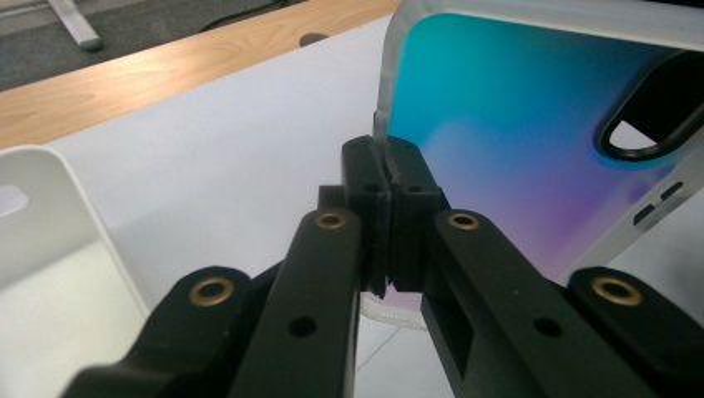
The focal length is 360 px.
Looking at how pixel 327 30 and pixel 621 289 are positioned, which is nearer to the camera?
pixel 621 289

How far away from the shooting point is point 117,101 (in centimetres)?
35.6

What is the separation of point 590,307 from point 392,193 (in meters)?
0.05

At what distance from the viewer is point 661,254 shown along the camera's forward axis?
37.0 cm

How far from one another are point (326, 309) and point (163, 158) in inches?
11.97

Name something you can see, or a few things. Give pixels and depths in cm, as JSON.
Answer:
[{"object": "phone case", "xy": [507, 125], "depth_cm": 11.0}, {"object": "white bin", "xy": [50, 249], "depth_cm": 24.1}]

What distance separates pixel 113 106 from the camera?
0.35 meters

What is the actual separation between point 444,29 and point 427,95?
0.02 metres

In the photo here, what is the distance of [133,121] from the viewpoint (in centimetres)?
32.3

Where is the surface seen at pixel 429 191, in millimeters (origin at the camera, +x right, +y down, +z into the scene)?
(19, -2, 87)

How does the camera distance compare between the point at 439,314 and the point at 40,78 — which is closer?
the point at 439,314

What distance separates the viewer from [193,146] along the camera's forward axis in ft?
1.06

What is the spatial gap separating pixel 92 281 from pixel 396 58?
0.848 feet

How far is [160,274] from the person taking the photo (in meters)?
0.26

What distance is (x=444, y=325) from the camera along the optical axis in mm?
77

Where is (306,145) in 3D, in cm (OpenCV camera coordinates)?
(-4.4, -5.3, 34.9)

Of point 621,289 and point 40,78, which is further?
point 40,78

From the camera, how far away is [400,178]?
0.09m
